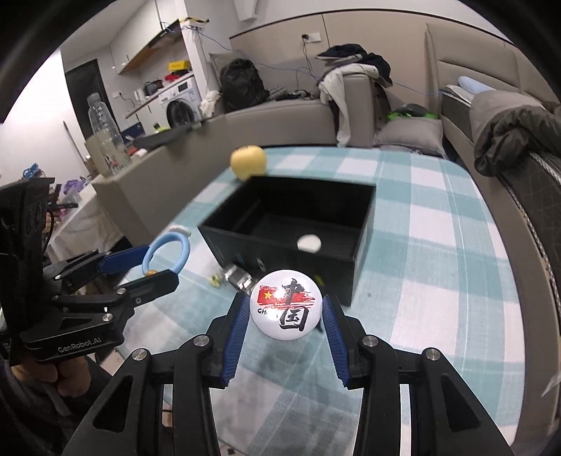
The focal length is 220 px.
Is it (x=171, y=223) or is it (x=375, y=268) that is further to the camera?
(x=171, y=223)

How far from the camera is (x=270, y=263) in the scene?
8.31 inches

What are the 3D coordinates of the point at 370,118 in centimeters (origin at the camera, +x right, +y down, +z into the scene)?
(51.5, -77.0, 110.8)

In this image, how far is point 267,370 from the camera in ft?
0.568

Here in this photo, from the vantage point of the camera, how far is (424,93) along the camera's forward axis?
1.198 metres

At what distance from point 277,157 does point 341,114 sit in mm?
851

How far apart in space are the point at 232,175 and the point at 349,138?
3.257 feet

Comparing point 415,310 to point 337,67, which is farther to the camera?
point 337,67

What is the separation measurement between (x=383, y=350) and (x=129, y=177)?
0.488 meters

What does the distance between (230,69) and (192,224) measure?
157.1cm

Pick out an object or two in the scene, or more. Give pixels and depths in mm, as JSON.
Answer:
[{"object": "round white China-flag badge", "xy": [286, 303], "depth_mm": 119}, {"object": "open black rectangular box", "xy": [298, 224], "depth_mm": 306}]

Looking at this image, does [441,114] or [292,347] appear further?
[441,114]

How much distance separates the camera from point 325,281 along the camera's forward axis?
0.626 ft

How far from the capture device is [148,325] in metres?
0.225

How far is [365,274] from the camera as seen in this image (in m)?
0.229

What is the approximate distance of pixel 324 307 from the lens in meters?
0.114

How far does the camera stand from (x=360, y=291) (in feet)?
0.704

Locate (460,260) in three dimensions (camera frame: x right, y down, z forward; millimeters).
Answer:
(218, 22, 207)
